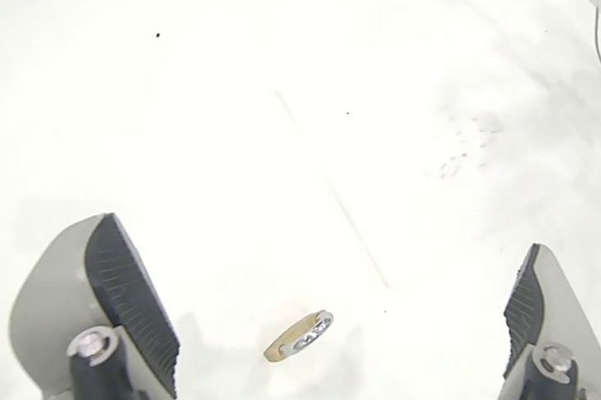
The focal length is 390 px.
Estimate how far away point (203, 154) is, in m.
0.296
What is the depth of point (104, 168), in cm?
26.8
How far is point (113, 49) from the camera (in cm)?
29.6
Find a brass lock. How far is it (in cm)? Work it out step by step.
Pixel: (297, 336)
Opposite edges: (267, 360), (330, 313)
Apparent size = √((330 − 267)² + (360 − 313)²) = 79 px
Actual size ≈ 5.6 cm
Distance from the camera = focal length × actual size ÷ apparent size = 390 × 5.6 ÷ 79 = 27.6 cm
